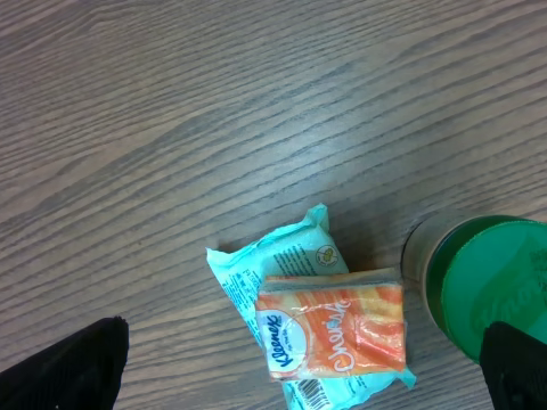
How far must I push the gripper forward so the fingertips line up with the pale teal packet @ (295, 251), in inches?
~4.2 inches
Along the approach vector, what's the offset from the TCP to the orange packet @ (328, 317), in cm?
~6.5 centimeters
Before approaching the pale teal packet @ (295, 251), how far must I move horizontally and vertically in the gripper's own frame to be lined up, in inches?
0.3 inches left, then 1.5 inches down
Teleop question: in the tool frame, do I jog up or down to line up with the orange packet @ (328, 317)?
down
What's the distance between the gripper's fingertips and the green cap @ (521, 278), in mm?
~103 millimeters
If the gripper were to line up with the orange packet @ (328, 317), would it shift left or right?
right
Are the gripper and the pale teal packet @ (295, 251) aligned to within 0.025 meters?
no
